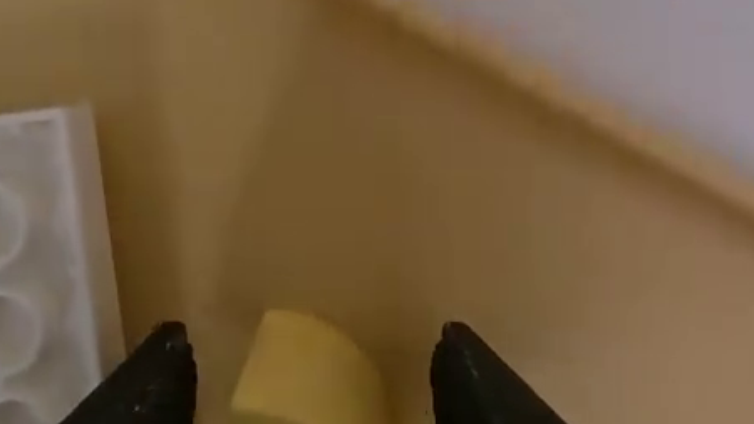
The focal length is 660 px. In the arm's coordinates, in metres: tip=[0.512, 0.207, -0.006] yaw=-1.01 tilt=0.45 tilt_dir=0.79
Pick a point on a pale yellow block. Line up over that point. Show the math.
Pale yellow block: pixel (309, 419)
Where the gripper would land: (310, 359)
Error right in the image: about 0.001 m
Error up in the image: about 0.000 m
Image right, in the arm's axes = (cos(yaw), sin(yaw)) = (cos(-1.01), sin(-1.01)) = (0.532, -0.847)
Image up, in the arm's axes = (-sin(yaw), cos(yaw)) = (0.847, 0.532)
Move = error right * image right + error up * image up = 0.001 * (0.532, -0.847) + 0.000 * (0.847, 0.532) = (0.001, -0.001) m
Target = tip + move = (0.512, 0.207) + (0.001, -0.001) = (0.513, 0.206) m
Length of the move = sqrt(0.001^2 + (-0.001)^2) = 0.001 m
Lined up already (within 0.02 m)? 0.001 < 0.02, so yes
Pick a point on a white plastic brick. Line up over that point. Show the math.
White plastic brick: pixel (0, 284)
Where the gripper would land: (310, 359)
Error right in the image: about -0.045 m
Error up in the image: about 0.012 m
Image right, in the arm's axes = (cos(yaw), sin(yaw)) = (cos(-1.01), sin(-1.01)) = (0.532, -0.847)
Image up, in the arm's axes = (-sin(yaw), cos(yaw)) = (0.847, 0.532)
Move = error right * image right + error up * image up = -0.045 * (0.532, -0.847) + 0.012 * (0.847, 0.532) = (-0.014, 0.044) m
Target = tip + move = (0.512, 0.207) + (-0.014, 0.044) = (0.498, 0.251) m
Length of the move = sqrt((-0.014)^2 + 0.044^2) = 0.046 m
Lined up already (within 0.02 m)? 0.046 >= 0.02, so no
